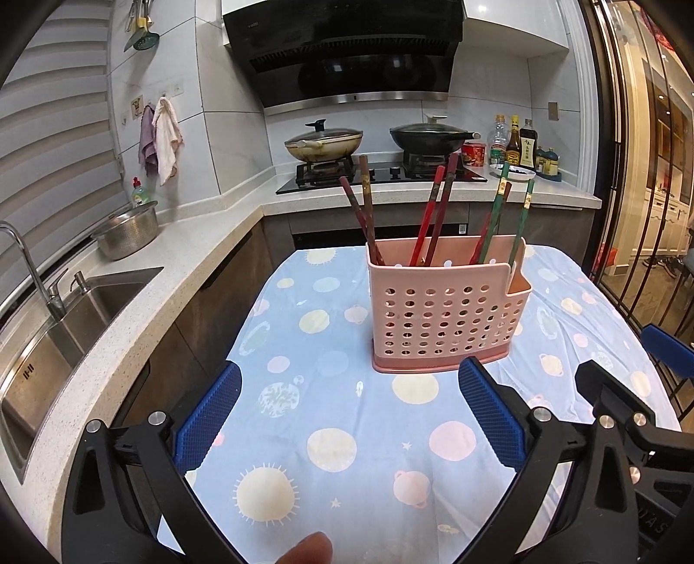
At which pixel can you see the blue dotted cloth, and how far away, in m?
(338, 416), 0.264 m

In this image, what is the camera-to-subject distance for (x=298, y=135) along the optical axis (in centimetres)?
120.0

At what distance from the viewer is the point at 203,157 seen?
729 millimetres

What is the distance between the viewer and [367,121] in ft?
3.77

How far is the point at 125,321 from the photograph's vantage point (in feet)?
1.12

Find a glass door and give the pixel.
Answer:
(641, 173)

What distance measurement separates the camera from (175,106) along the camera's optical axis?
615 millimetres

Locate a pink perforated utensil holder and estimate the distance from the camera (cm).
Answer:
(446, 313), 25.9 cm

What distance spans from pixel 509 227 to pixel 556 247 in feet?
0.92

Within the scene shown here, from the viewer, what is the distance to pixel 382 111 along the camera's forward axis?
43.90 inches

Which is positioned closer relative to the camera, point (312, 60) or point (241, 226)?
point (241, 226)

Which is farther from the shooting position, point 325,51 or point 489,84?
point 489,84

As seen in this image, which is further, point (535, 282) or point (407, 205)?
point (407, 205)

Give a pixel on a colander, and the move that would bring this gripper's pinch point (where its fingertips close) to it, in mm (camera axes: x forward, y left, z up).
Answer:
(128, 234), offset (479, 678, 180)

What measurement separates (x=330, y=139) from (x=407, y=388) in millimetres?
882

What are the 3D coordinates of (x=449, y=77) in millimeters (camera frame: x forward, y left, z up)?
(890, -463, 932)

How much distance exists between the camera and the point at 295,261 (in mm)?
562

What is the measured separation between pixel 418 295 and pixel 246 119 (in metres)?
1.12

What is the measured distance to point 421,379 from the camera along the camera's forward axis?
294mm

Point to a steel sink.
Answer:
(65, 321)

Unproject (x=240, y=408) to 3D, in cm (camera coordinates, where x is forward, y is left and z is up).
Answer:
(27.5, 12.8, -15.2)

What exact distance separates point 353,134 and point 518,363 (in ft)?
3.12
